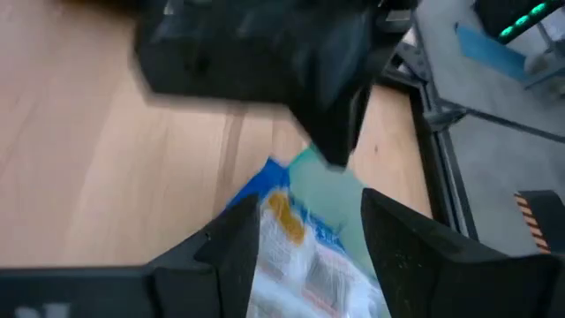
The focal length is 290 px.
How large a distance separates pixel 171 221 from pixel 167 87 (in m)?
0.157

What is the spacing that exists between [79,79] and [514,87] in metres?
2.701

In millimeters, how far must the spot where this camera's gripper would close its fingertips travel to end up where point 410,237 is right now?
44

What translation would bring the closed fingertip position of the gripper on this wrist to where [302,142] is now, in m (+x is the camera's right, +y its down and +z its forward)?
(0.008, -0.035, 0.176)

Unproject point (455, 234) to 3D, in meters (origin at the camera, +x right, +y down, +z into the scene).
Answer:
(0.042, 0.018, 0.069)

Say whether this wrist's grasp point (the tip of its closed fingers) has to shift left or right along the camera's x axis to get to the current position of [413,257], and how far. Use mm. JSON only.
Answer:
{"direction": "right", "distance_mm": 22}

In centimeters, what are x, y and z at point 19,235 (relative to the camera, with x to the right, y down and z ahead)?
(-16.3, 4.7, 17.5)

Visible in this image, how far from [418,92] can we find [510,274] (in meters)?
0.369

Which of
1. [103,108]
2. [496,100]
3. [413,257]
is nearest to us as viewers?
[413,257]

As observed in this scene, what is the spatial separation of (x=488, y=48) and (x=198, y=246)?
2.820m

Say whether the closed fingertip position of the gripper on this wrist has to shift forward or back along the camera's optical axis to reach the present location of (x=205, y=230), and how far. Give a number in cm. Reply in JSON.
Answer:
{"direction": "back", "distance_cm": 3.5}

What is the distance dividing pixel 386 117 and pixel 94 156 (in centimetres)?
30.2

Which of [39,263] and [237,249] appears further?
[39,263]

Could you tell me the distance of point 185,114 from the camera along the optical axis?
0.814 feet

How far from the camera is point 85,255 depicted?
18.3cm

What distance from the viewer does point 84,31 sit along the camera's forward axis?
9.67 inches

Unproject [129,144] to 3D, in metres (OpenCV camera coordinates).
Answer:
(-0.120, -0.012, 0.220)

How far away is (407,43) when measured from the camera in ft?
1.264

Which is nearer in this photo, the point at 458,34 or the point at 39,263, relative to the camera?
the point at 39,263

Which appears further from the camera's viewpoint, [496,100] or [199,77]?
[496,100]

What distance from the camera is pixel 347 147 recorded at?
0.152 m

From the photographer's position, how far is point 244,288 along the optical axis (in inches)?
3.10

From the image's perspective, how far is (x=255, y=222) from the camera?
3.55 inches

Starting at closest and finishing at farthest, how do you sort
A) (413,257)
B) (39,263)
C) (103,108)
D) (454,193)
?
(413,257) → (39,263) → (103,108) → (454,193)

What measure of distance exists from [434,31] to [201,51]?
2.374 meters

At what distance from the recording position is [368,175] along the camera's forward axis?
0.300 metres

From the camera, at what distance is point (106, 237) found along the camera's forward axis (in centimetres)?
19.1
